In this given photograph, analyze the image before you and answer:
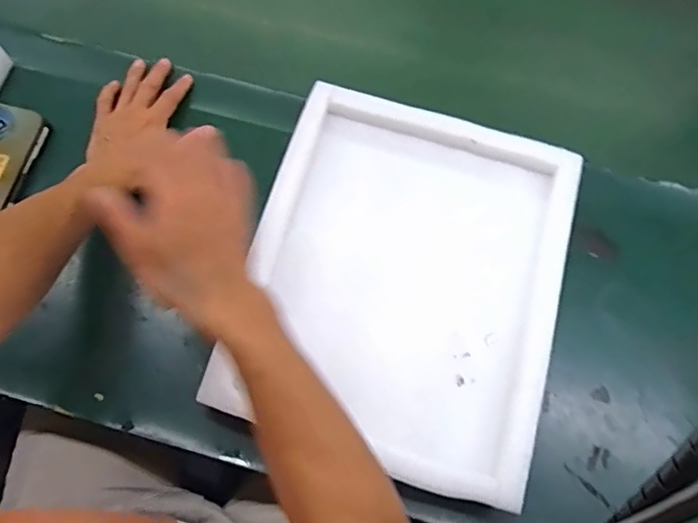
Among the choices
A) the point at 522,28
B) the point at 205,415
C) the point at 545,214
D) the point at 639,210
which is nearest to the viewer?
the point at 205,415

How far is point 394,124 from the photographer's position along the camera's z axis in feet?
1.942

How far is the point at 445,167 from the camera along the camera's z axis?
1.934ft

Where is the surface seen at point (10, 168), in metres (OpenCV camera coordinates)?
(-0.354, -0.097, 0.554)

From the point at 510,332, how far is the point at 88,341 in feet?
1.331

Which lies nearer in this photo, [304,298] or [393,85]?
[304,298]

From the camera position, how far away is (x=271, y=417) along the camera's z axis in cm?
35.3

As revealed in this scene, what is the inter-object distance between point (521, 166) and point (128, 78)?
1.435 ft

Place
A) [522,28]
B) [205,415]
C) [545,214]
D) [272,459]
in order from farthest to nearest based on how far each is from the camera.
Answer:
[522,28], [545,214], [205,415], [272,459]

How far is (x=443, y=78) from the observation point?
816 millimetres

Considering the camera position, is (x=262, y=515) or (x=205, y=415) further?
(x=262, y=515)

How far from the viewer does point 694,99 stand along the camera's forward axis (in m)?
0.768

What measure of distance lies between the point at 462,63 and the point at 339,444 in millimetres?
628

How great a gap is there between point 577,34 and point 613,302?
405mm

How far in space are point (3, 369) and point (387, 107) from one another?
45.9cm

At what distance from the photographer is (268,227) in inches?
21.07

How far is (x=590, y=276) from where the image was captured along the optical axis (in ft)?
1.944

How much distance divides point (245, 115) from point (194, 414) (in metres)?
0.329

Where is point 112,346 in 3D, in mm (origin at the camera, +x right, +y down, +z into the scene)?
(-232, 83, 527)

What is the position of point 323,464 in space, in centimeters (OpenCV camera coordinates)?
(-1.7, 12.7, 34.7)

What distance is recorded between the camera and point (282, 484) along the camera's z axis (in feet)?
1.157

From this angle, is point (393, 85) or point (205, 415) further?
point (393, 85)

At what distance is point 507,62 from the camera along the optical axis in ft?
2.632
